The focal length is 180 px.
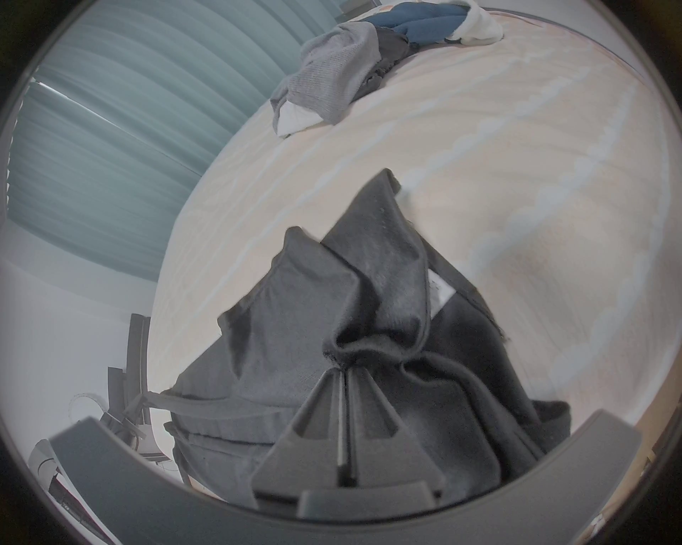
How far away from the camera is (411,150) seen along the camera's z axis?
0.133m

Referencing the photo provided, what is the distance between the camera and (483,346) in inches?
2.84

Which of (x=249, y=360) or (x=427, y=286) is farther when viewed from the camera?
(x=249, y=360)

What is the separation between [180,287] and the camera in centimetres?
38.6

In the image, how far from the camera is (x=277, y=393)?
119 mm

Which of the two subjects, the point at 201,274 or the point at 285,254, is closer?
the point at 285,254

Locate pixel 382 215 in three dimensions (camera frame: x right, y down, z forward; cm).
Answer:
(2.7, -3.6, 11.3)

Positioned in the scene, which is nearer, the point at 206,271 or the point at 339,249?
the point at 339,249

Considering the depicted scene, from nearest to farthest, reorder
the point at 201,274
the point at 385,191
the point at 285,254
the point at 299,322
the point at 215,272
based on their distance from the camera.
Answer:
the point at 385,191
the point at 299,322
the point at 285,254
the point at 215,272
the point at 201,274

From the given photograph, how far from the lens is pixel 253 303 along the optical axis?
0.169 meters

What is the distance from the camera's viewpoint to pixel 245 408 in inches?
5.33

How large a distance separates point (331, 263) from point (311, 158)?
160 millimetres

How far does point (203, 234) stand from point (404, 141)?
467 millimetres

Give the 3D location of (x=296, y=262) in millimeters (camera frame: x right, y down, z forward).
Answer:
(-36, -8, 150)

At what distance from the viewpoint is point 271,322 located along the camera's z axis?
0.150 meters

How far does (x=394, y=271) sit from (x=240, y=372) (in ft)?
0.528

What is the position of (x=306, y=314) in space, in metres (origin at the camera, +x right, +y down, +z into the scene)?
(-0.025, 0.031, 0.134)

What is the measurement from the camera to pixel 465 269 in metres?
0.092

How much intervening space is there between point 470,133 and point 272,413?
0.275 metres

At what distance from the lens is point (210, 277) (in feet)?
0.888

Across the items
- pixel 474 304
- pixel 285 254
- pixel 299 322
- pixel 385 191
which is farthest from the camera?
pixel 285 254

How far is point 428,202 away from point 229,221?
1.040 ft

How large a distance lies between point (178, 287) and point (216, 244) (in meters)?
0.257
